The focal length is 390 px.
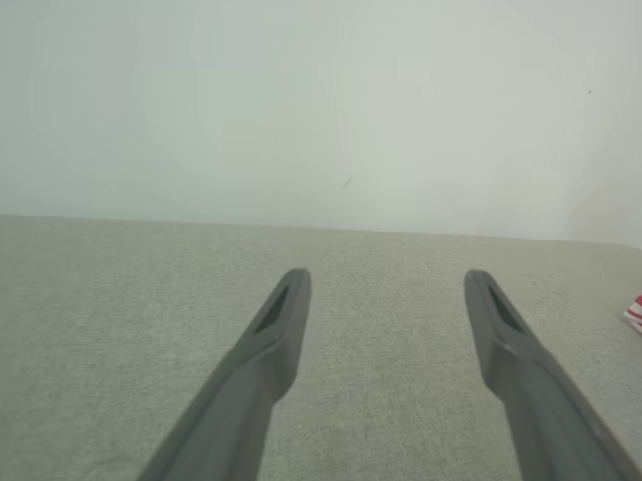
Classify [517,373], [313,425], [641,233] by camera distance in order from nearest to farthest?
[517,373], [313,425], [641,233]

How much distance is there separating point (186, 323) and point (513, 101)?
0.58 meters

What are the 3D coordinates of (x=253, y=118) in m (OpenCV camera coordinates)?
(-0.085, -0.157, 0.518)

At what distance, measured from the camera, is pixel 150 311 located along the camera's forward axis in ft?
0.81

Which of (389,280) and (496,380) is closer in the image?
(496,380)

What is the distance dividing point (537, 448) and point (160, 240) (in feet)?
1.06

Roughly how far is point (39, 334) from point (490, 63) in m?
0.61

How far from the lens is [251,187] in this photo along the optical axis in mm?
556

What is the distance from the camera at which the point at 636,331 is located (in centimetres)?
31.2

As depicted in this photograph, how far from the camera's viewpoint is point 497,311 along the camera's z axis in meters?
0.08

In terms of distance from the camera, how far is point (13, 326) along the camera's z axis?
221 mm

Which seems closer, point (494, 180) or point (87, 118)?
point (87, 118)

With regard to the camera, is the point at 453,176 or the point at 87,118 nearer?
the point at 87,118

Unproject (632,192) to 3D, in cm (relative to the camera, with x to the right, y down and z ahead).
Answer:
(65.2, -10.6, 72.0)

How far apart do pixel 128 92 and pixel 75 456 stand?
42.5 cm

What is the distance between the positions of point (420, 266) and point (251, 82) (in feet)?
1.03

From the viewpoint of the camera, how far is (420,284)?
332mm

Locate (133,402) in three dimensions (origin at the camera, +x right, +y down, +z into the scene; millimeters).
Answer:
(-89, 78, 188)

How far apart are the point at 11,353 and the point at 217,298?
110 millimetres

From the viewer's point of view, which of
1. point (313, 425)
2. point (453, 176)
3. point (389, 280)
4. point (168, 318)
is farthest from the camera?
point (453, 176)

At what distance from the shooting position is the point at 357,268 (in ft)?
1.12

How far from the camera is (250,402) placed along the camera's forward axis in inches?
2.78

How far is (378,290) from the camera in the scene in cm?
31.3
